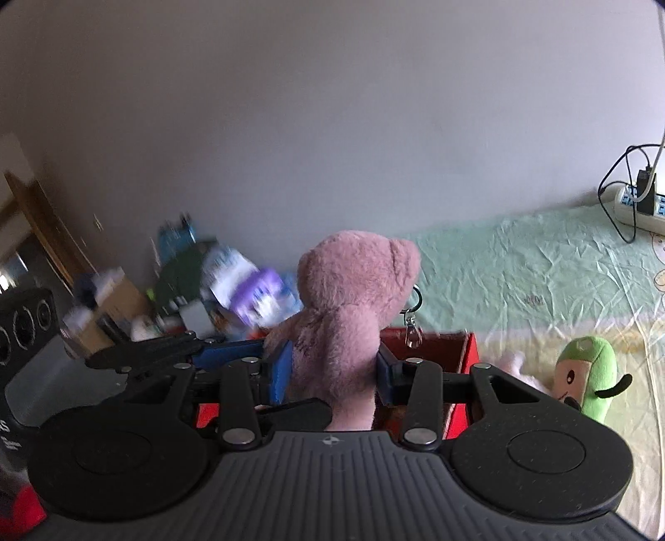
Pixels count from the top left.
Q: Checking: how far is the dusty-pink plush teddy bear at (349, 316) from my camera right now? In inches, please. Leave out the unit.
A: 4.9
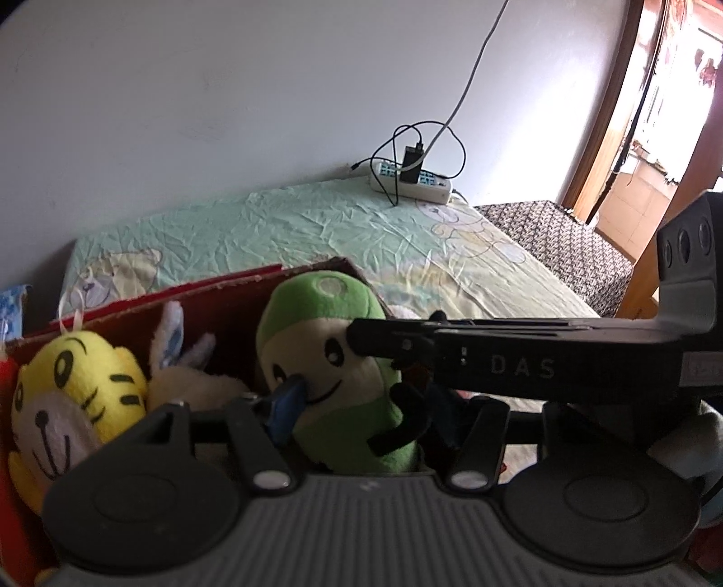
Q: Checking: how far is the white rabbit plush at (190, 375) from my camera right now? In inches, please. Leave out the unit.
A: 6.4
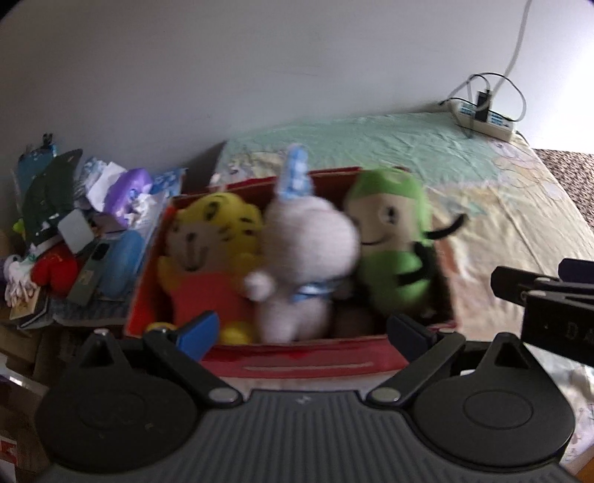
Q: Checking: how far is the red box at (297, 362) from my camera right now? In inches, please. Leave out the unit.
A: 8.3
